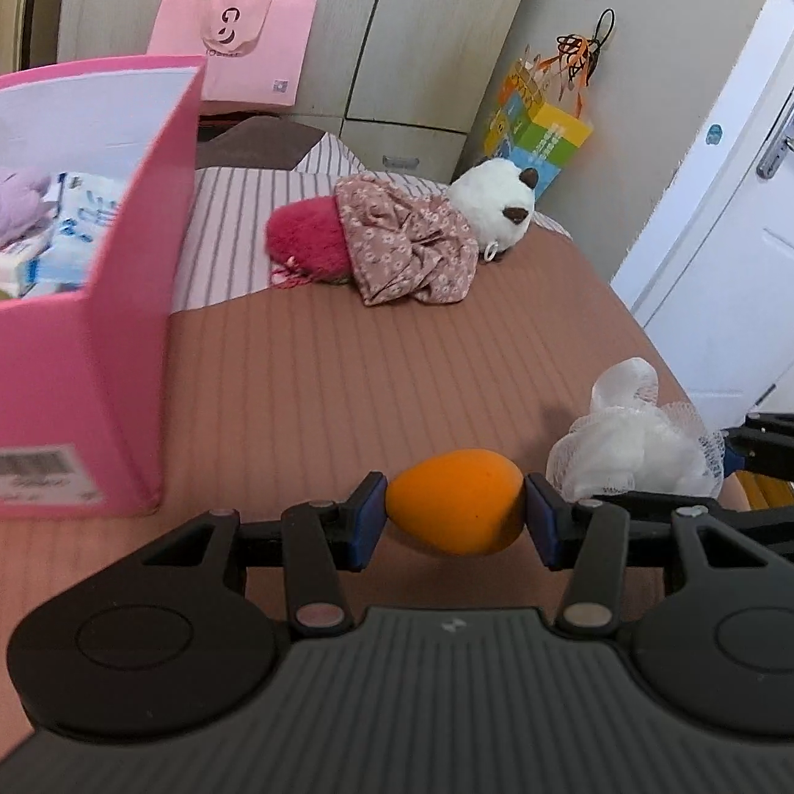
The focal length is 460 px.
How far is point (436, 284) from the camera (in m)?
0.278
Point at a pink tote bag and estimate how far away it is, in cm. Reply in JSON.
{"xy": [261, 72], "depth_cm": 65.3}
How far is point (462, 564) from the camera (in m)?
0.180
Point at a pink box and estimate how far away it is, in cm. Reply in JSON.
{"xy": [98, 342], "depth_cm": 8.5}
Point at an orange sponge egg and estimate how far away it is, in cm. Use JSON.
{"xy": [461, 500], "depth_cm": 13.9}
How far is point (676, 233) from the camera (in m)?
0.671
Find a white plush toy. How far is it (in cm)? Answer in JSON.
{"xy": [495, 194], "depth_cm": 32.3}
